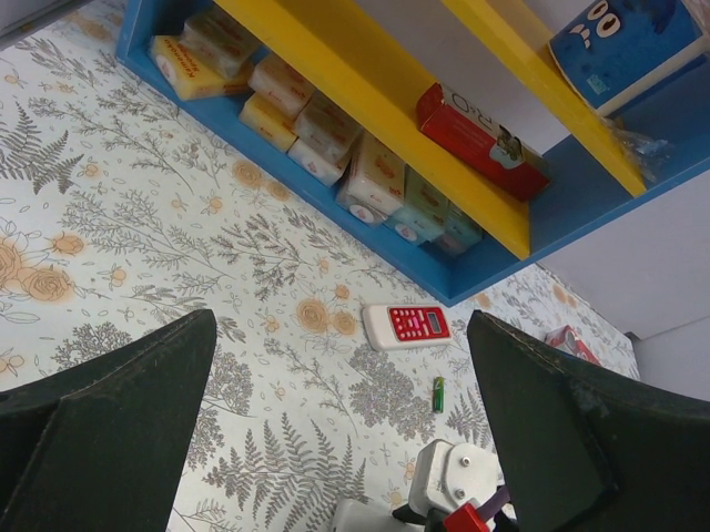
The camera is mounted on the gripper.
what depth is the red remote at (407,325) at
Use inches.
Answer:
about 20.4 in
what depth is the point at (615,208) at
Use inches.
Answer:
about 17.3 in
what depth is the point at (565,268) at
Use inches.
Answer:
about 34.0 in
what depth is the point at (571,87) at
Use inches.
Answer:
about 16.9 in
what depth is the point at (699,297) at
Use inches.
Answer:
about 33.4 in
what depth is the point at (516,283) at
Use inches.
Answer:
about 29.6 in
